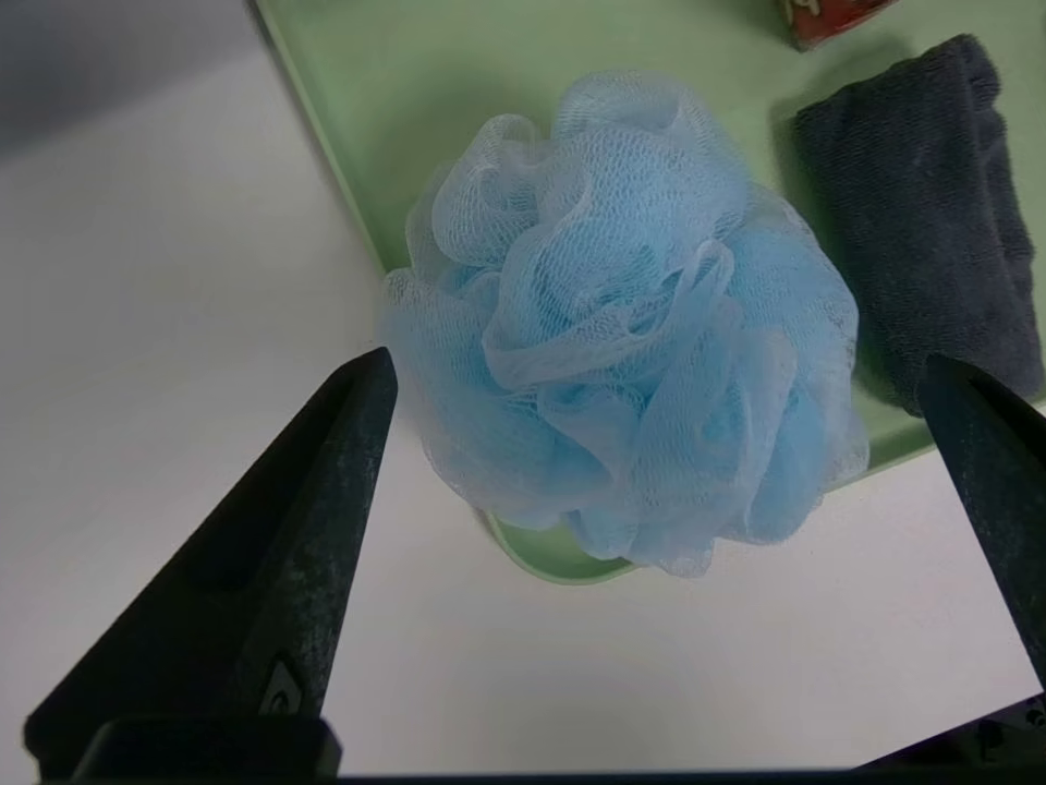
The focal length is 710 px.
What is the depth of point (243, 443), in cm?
26.7
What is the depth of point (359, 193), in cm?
25.0
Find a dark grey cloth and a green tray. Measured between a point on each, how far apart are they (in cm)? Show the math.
Dark grey cloth: pixel (899, 140), depth: about 22.5 cm
Green tray: pixel (405, 67), depth: about 24.4 cm
Offset in the image plane: about 16.8 cm
Depth offset = 24.4 - 22.5 = 1.9 cm
Straight-line distance = sqrt(offset in the image plane^2 + depth offset^2) = sqrt(16.8^2 + 1.9^2) = 16.9 cm
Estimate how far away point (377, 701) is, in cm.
29.2
